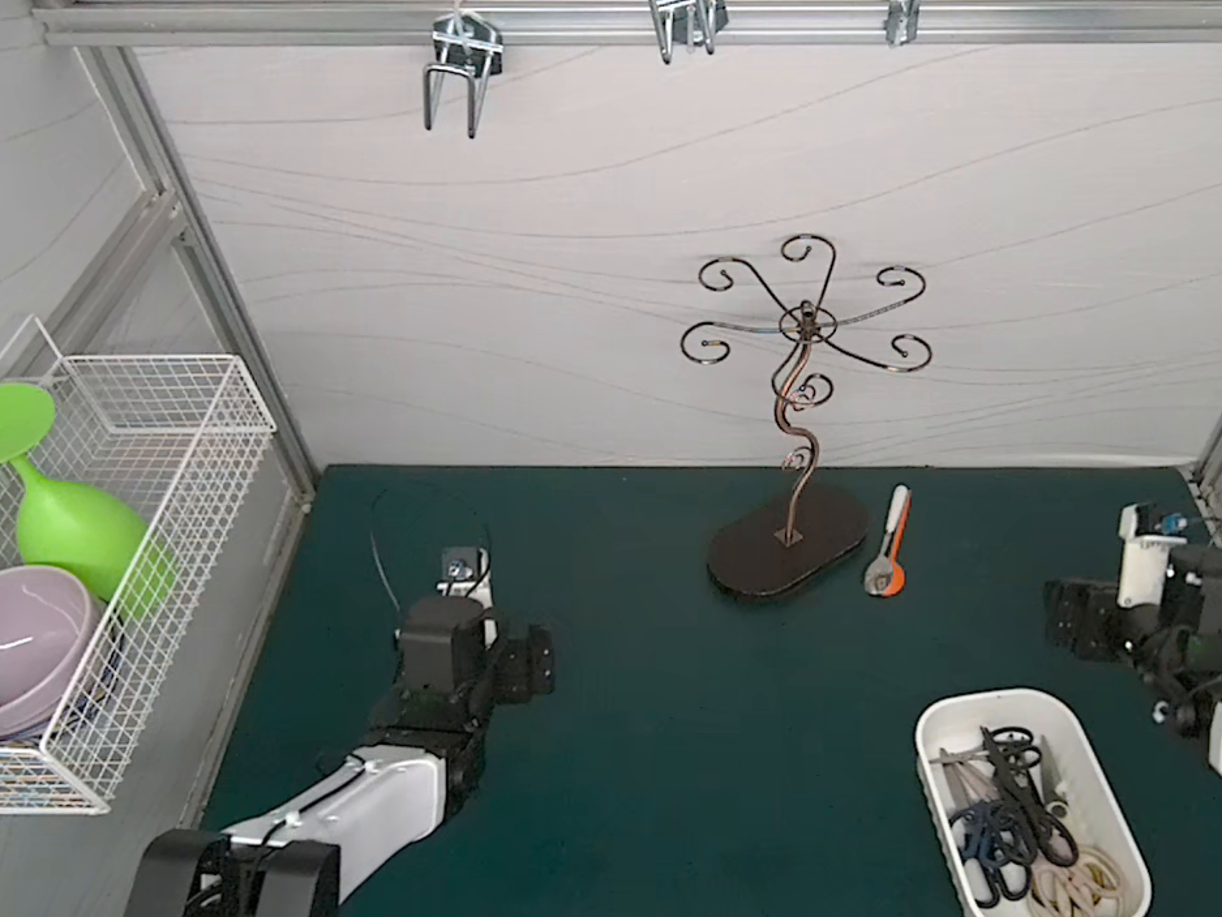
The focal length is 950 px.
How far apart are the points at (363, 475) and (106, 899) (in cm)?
56.3
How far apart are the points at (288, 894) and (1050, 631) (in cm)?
66.1
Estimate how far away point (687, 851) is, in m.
0.924
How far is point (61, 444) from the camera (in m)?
0.769
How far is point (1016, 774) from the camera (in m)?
0.948
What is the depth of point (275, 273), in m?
1.038
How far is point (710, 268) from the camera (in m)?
0.965
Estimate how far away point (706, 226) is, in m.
0.989
